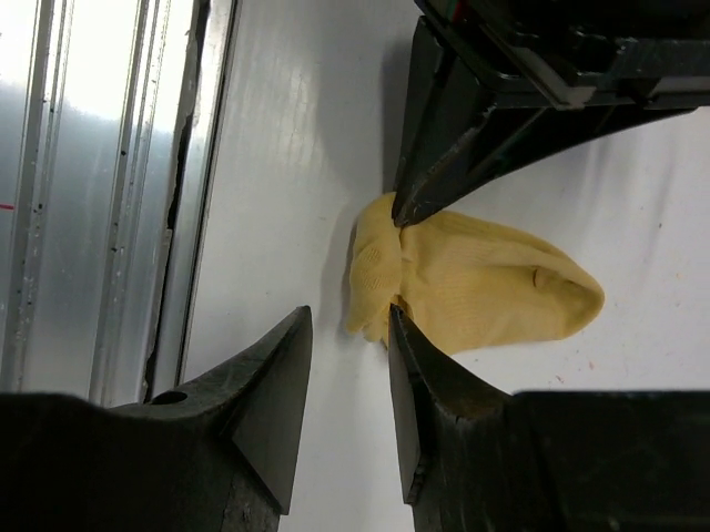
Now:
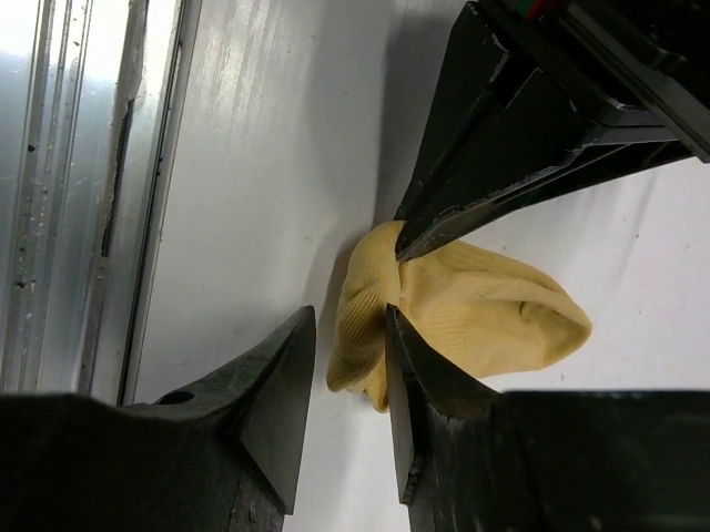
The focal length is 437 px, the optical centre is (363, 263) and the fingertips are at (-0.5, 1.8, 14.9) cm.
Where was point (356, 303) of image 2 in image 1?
[363, 258]
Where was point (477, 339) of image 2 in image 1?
[490, 305]
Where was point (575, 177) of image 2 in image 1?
[535, 145]
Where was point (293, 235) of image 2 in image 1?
[312, 215]
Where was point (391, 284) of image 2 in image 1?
[390, 242]
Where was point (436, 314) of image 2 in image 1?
[444, 279]
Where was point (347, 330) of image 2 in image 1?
[358, 280]
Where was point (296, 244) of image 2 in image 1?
[314, 225]
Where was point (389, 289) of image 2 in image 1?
[389, 246]
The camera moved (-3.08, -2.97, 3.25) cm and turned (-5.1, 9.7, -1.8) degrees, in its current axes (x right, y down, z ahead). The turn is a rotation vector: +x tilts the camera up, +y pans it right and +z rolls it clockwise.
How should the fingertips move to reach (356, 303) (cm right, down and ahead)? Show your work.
Same point in image 1: (363, 258)
Lens distortion: small
Corrected for the turn = (363, 258) rotated by (5.1, -9.7, 1.8) degrees = (289, 217)
Disparity in y = 217 − 303 = -86 px
Pixels from centre = 217 − 263 = -46 px
Depth = (focal length × move down − pixels from centre × move ahead) / disparity = (437 × (-2.97) − (-46) × 3.25) / (-86) = (-1297.89 − (-149.5)) / (-86) = -1148.39 / (-86) = 13.4 cm
Right of the camera = (x − centre x) × depth / focal length = (356 − 363) × 13.4 / 437 = -0.2 cm
Down from the camera = (y − centre y) × depth / focal length = (303 − 263) × 13.4 / 437 = 1.2 cm
From the fingertips = (right, down, depth) − fingertips = (-0.2, 1.2, 13.4) − (-0.5, 1.8, 14.9) = (0.3, -0.6, -1.5) cm
Would closing now pinch that exact spot? maybe
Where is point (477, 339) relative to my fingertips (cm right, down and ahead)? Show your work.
Same point in image 1: (490, 305)
Lens distortion: small
Corrected for the turn = (490, 305) rotated by (5.1, -9.7, 1.8) degrees = (412, 268)
Disparity in y = 268 − 339 = -71 px
Pixels from centre = 268 − 263 = 5 px
Depth = (focal length × move down − pixels from centre × move ahead) / disparity = (437 × (-2.97) − 5 × 3.25) / (-71) = (-1297.89 − 16.25) / (-71) = -1314.14 / (-71) = 18.5 cm
Right of the camera = (x − centre x) × depth / focal length = (477 − 363) × 18.5 / 437 = 4.8 cm
Down from the camera = (y − centre y) × depth / focal length = (339 − 263) × 18.5 / 437 = 3.2 cm
From the fingertips = (right, down, depth) − fingertips = (4.8, 3.2, 18.5) − (-0.5, 1.8, 14.9) = (5.3, 1.4, 3.6) cm
Would closing now pinch that exact spot? no
